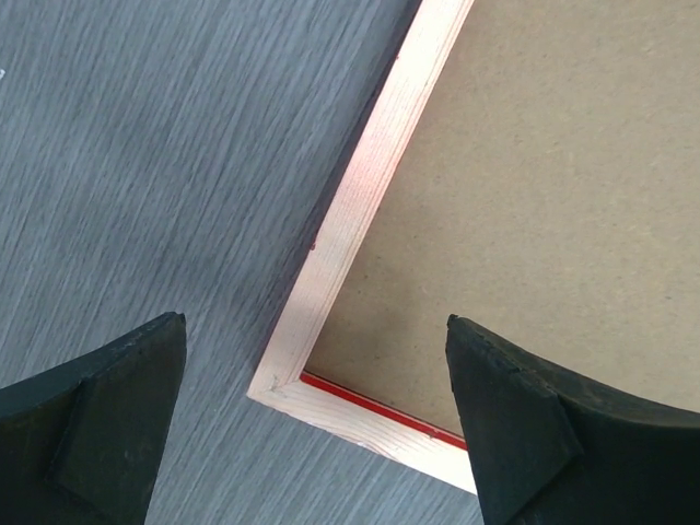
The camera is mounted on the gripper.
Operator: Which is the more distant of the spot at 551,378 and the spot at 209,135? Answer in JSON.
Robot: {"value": "spot at 209,135"}
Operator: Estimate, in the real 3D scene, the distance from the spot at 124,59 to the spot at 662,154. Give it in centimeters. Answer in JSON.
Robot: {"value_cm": 19.7}
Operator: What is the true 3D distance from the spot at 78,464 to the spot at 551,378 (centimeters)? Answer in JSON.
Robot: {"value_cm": 8.9}
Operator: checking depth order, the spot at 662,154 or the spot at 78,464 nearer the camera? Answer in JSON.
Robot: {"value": "spot at 78,464"}
